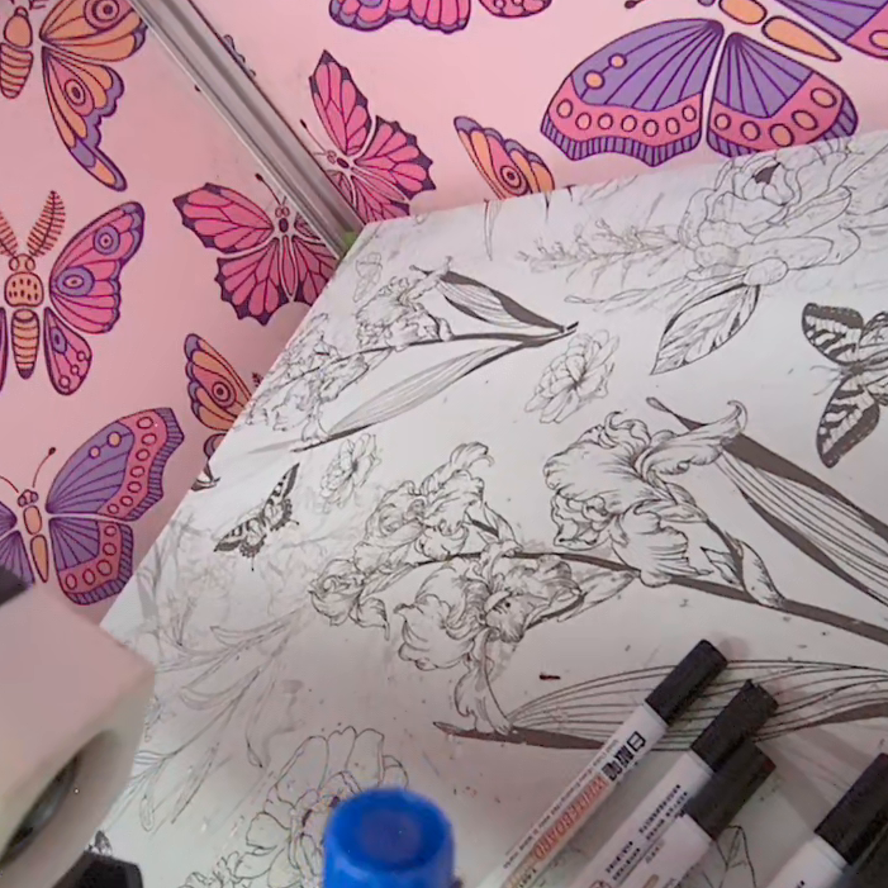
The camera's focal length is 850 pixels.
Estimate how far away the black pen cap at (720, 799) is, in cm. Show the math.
Physical size: about 3.3 cm
Opposite edges: (697, 824), (764, 753)
Size in the image = sqrt((764 - 697)^2 + (824 - 753)^2) = 98 px
Depth = focal length * physical size / size in the image = 850 * 3.3 / 98 = 28.6 cm
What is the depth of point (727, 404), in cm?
41.7
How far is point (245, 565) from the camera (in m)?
0.621
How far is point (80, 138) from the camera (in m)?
0.737
